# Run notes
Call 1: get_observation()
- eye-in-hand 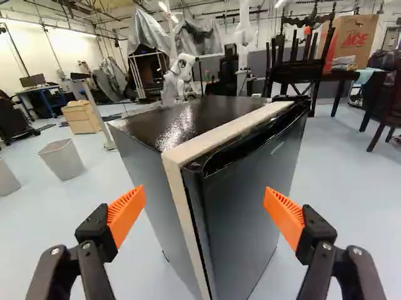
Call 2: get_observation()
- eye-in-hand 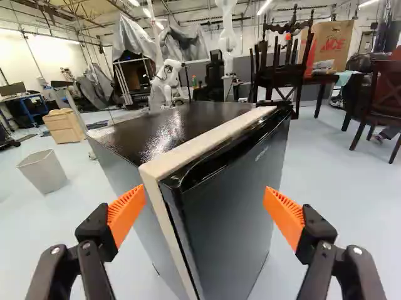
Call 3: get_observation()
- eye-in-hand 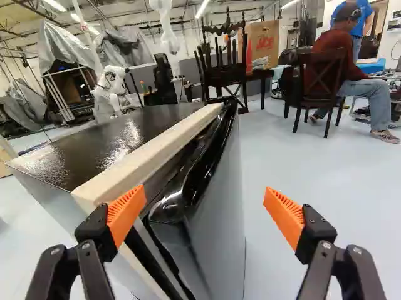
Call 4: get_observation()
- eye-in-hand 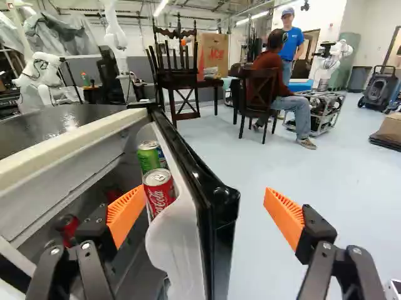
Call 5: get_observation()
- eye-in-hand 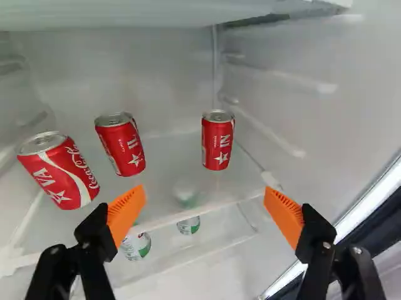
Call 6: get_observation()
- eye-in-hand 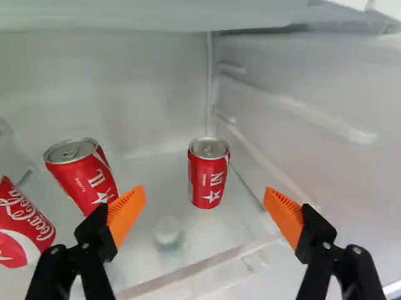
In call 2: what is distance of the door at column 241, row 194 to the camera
32.6cm

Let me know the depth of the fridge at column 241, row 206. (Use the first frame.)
31.6cm

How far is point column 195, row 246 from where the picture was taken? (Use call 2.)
24.2cm

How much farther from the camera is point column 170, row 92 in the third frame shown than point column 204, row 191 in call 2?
230.6cm

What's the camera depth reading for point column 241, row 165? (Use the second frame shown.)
28.6cm

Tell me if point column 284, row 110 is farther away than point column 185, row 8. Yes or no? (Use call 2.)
no

